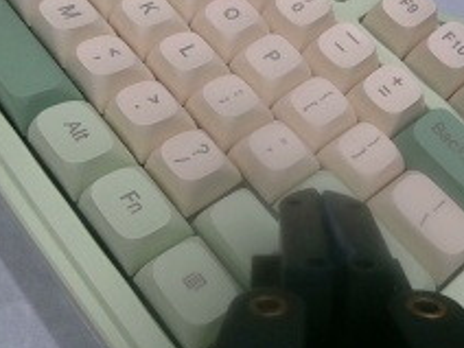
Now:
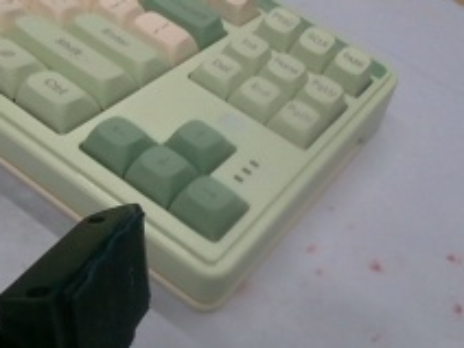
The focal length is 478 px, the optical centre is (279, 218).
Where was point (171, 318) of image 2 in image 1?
out of view
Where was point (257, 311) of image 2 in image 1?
out of view
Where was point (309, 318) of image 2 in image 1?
out of view
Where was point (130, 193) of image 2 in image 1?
out of view
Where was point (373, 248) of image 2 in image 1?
out of view
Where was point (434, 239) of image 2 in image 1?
out of view
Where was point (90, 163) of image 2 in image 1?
out of view
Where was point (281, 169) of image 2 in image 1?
out of view
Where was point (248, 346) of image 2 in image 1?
out of view
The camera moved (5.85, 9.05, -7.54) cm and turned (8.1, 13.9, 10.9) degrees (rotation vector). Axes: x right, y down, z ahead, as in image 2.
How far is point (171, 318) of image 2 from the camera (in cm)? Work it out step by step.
Match in image 1: out of view, so can't triangulate
Depth ≈ 15.3 cm
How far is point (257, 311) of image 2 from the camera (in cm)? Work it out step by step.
Match in image 1: out of view, so can't triangulate
Depth ≈ 16.4 cm
